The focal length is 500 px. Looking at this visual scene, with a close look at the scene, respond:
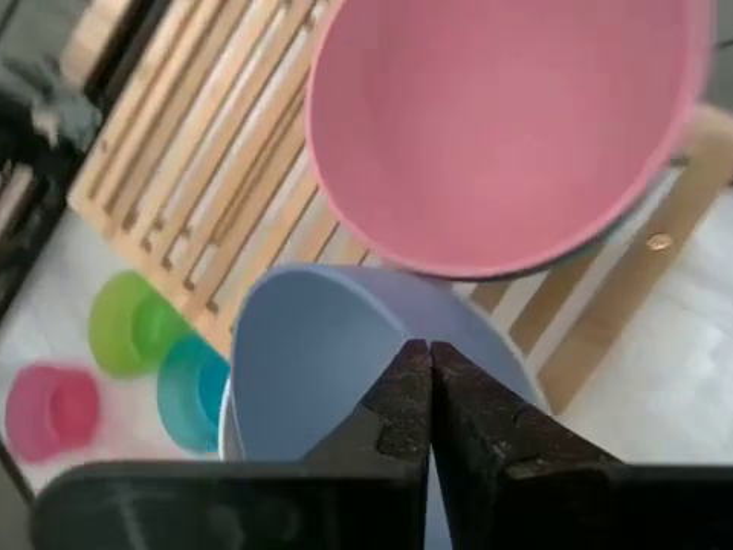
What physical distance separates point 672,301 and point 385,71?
0.962ft

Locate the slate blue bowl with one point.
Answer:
[332,359]

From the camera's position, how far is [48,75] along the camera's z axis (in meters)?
0.719

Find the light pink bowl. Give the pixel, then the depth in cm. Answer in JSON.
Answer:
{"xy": [501, 124], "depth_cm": 22.3}

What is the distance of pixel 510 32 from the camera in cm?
21.9

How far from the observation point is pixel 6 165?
60.5cm

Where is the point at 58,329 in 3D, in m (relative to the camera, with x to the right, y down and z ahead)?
(-0.416, 0.073, 0.682)

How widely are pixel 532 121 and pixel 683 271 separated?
9.57 inches

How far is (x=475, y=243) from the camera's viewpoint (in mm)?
198

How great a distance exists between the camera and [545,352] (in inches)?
10.03

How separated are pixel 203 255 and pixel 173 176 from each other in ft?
0.230

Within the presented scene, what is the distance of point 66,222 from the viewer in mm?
703

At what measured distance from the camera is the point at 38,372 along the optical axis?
2.047 ft

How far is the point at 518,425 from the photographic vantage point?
0.066 meters

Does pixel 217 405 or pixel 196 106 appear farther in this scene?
pixel 217 405

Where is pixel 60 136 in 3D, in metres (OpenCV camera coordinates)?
(-0.408, -0.184, 0.673)

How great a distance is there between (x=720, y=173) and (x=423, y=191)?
0.462 feet

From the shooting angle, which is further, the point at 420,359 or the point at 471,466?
the point at 420,359

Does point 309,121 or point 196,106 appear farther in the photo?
point 196,106
